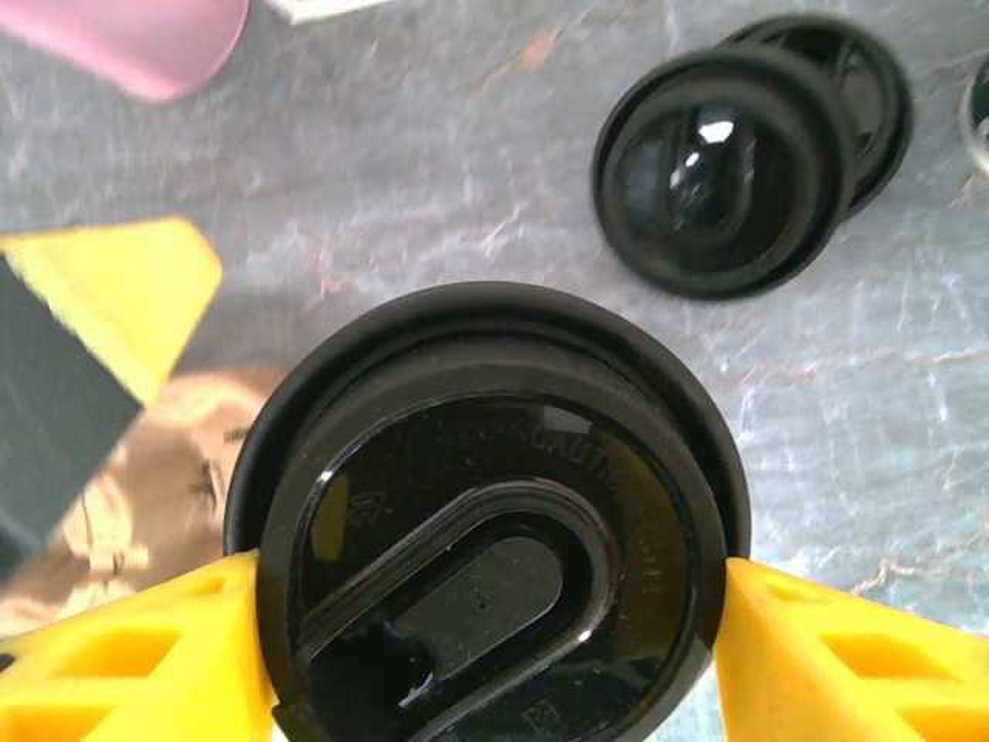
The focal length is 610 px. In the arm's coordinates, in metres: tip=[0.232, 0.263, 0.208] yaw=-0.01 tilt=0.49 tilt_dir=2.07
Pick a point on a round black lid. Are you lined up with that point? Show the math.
Round black lid: pixel (495, 526)
Going straight down, the gripper lands at: (503, 593)
Offset right in the image ≈ 0.001 m
Offset up in the image ≈ 0.012 m
Image right, in the arm's axes = (cos(yaw), sin(yaw)) = (cos(-0.01), sin(-0.01)) = (1.000, -0.010)
Image up, in the arm's axes = (-sin(yaw), cos(yaw)) = (0.010, 1.000)
Move = offset right × image right + offset up × image up = 0.001 × (1.000, -0.010) + 0.012 × (0.010, 1.000) = (0.001, 0.012) m
New position = tip + move = (0.232, 0.263) + (0.001, 0.012) = (0.233, 0.275) m
Distance to move = √(0.001² + 0.012²) = 0.012 m
Lined up (within 0.02 m)? 0.012 < 0.02, so yes
